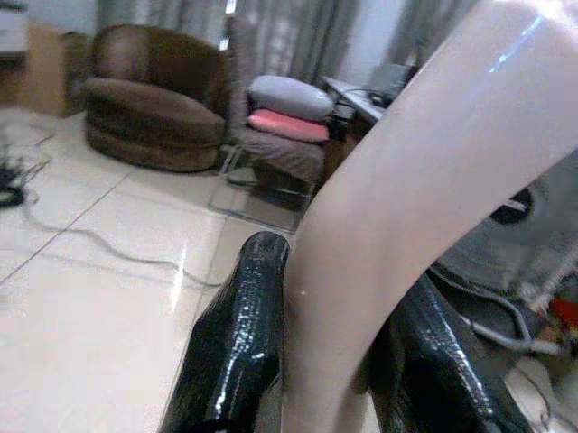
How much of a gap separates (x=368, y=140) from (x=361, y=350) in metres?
0.037

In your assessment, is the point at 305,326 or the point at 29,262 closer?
the point at 305,326

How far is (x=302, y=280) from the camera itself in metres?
0.066

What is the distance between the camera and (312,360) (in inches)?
2.65

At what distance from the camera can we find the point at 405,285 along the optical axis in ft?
0.201

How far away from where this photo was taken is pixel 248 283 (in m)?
0.066

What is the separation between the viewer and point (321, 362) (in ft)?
0.220

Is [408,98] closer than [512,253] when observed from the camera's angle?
Yes

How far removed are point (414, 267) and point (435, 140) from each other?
2.1 centimetres

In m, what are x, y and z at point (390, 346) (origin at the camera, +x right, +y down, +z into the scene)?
(0.018, 0.023, 0.063)

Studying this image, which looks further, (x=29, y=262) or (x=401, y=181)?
(x=29, y=262)

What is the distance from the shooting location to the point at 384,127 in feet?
0.200

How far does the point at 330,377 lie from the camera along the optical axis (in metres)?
0.068

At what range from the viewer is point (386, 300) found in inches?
2.43

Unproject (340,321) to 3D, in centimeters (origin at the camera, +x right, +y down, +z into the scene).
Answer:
(0.9, 1.9, 6.4)

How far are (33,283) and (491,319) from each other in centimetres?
113.9

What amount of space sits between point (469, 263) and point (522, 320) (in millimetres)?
248

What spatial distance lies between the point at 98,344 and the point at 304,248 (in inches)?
37.28

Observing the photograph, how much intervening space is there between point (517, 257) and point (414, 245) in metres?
0.894

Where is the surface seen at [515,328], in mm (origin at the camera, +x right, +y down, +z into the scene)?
(549, 282, 879)

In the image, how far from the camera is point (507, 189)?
5.8 cm
